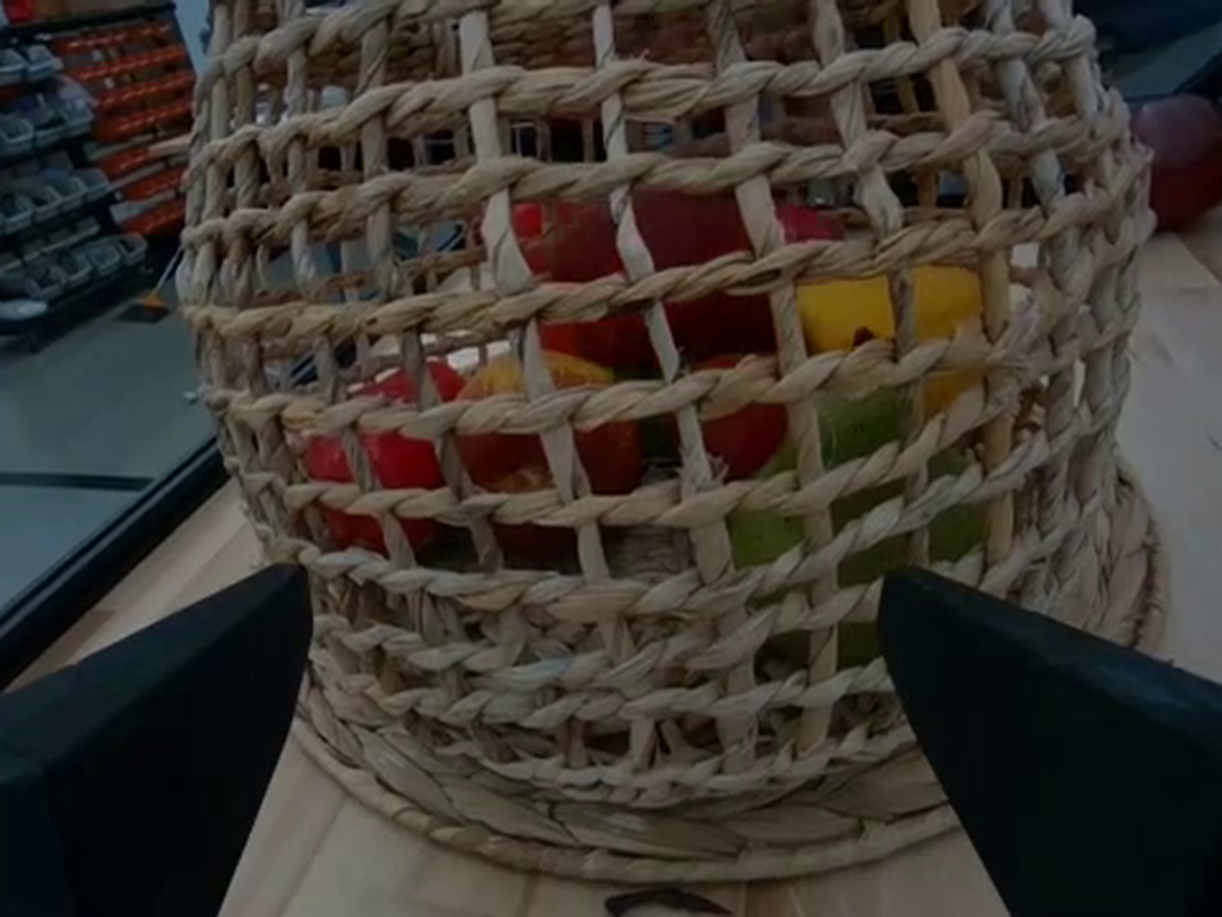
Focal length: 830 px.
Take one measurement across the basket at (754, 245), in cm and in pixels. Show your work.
Real size ≈ 24.8 cm
Edges: (222, 441), (1113, 441)
Size in pixels = 1113 − 222 = 891 px
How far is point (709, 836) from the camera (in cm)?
23.1
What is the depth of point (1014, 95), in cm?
18.4
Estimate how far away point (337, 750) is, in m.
0.286
